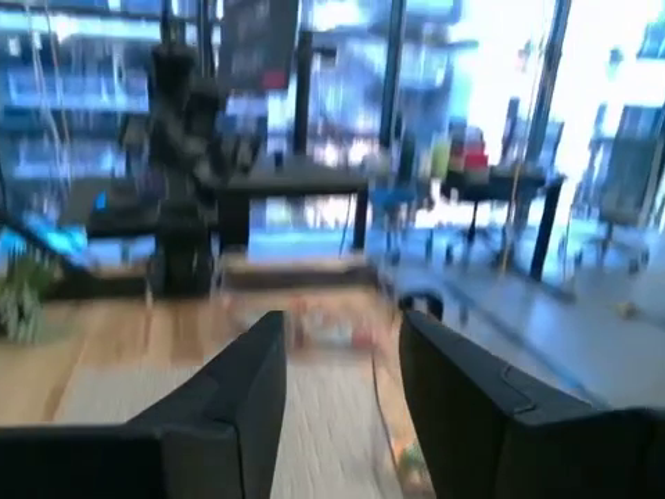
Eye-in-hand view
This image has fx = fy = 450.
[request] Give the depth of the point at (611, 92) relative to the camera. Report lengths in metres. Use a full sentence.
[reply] The point at (611, 92) has a depth from the camera of 4.0m.
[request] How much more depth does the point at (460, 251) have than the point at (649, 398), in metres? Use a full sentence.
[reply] The depth of the point at (460, 251) minus the depth of the point at (649, 398) comes out to 1.8m.
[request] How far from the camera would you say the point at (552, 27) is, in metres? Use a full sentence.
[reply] Looking through the camera, the point at (552, 27) is about 3.8m away.
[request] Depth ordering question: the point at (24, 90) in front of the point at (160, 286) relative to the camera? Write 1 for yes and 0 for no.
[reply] 0
